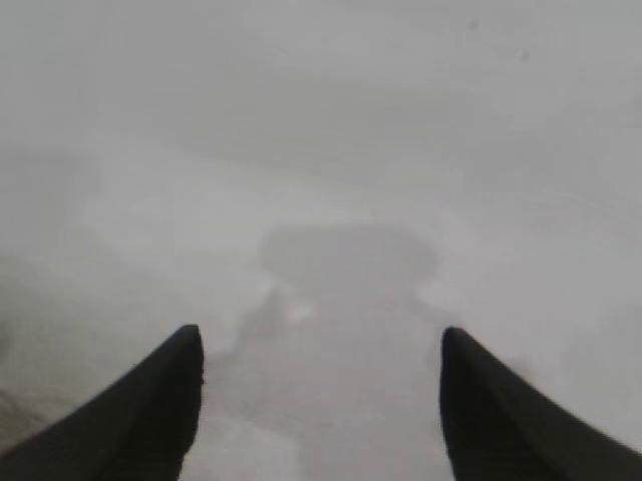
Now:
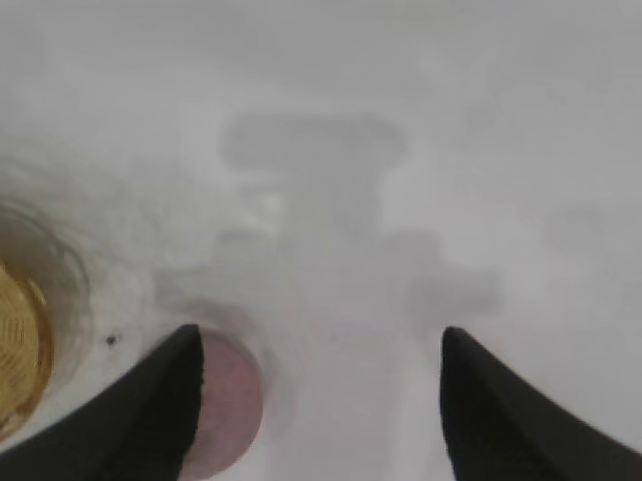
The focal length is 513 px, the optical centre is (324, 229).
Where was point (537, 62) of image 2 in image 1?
[561, 232]
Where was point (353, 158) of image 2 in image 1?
[386, 333]
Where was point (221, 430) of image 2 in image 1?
out of view
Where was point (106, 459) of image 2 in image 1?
on the gripper
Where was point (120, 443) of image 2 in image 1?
on the gripper
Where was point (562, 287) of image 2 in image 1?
out of view
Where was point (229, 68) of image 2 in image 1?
[263, 251]
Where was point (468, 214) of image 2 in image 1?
hidden
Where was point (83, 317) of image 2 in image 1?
out of view
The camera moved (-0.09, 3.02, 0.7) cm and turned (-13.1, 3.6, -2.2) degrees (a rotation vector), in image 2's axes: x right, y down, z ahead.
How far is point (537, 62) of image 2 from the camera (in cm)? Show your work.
Match in image 1: (561, 232)
Lens distortion: small
With the camera's turn undone = (561, 232) rotated by (13.1, -3.6, 2.2) degrees = (530, 123)
Disparity in y = 123 - 62 = 61 px
Pixels from centre = 123 - 229 = -106 px
Depth = (focal length * move down - pixels from centre * move ahead) / disparity = (513 * 3.02 - (-106) * 0.7) / 61 = (1549.26 - (-74.2)) / 61 = 1623.46 / 61 = 26.6 cm
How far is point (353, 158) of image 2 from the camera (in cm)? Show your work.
Match in image 1: (386, 333)
Lens distortion: small
With the camera's turn undone = (386, 333) rotated by (13.1, -3.6, 2.2) degrees = (351, 216)
Disparity in y = 216 - 158 = 58 px
Pixels from centre = 216 - 229 = -13 px
Depth = (focal length * move down - pixels from centre * move ahead) / disparity = (513 * 3.02 - (-13) * 0.7) / 58 = (1549.26 - (-9.1)) / 58 = 1558.36 / 58 = 26.9 cm
